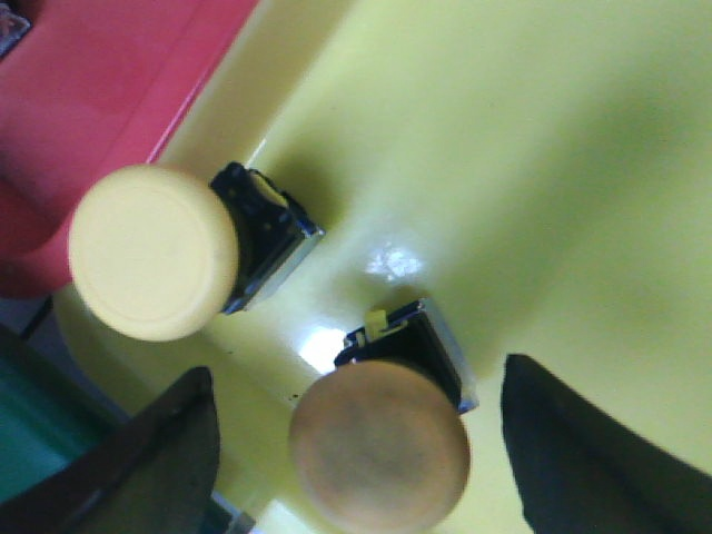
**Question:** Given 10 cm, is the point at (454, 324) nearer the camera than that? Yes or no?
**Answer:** no

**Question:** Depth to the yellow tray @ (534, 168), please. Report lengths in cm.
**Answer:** approx. 17.5 cm

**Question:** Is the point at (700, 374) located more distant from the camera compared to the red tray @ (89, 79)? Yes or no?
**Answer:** no

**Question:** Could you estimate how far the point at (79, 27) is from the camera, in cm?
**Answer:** approx. 20.0 cm

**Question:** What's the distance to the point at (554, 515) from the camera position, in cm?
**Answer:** approx. 9.1 cm

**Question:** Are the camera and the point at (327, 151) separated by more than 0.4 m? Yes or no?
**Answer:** no

